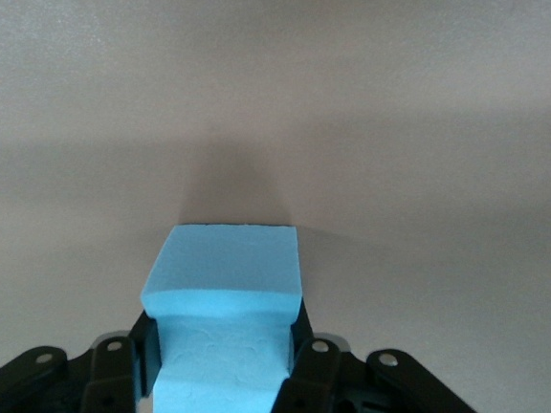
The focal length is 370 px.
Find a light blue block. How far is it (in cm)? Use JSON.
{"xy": [222, 293], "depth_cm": 13.0}
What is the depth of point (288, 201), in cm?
17.8
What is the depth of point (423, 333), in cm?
19.5
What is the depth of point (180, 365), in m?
0.137
